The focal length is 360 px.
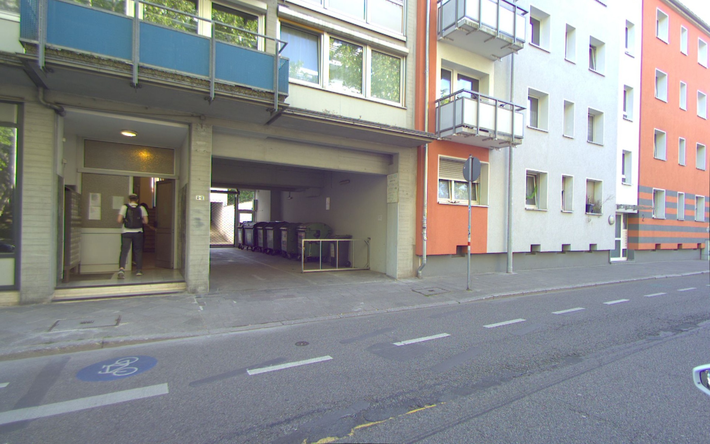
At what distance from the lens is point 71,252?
8306 millimetres

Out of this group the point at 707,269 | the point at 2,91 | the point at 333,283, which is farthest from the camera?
the point at 707,269

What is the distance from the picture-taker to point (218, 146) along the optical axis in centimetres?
817

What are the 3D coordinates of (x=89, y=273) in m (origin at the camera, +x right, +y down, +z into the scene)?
(-5.97, 1.05, 8.10)

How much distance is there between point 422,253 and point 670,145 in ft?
56.7

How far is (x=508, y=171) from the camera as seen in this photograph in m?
11.9

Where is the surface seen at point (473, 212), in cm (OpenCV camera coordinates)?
(360, -37, 1136)

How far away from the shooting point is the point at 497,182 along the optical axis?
11953 millimetres

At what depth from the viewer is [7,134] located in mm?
6870

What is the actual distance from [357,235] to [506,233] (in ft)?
16.0

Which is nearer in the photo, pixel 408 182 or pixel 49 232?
pixel 49 232

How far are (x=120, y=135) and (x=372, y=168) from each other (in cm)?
631

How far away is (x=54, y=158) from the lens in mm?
6640

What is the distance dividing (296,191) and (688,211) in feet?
69.1

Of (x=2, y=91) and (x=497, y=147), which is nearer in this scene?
(x=2, y=91)

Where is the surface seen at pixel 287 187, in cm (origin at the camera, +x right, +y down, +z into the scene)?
(-316, -163, 1648)

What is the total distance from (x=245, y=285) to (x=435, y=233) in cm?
546

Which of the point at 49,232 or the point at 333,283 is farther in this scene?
the point at 333,283

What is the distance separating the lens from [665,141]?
1832cm

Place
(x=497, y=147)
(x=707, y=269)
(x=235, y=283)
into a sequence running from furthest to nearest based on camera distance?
1. (x=707, y=269)
2. (x=497, y=147)
3. (x=235, y=283)

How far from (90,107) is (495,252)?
11.4 m

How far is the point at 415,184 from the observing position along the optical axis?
10.4 metres

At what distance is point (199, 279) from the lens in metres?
7.53
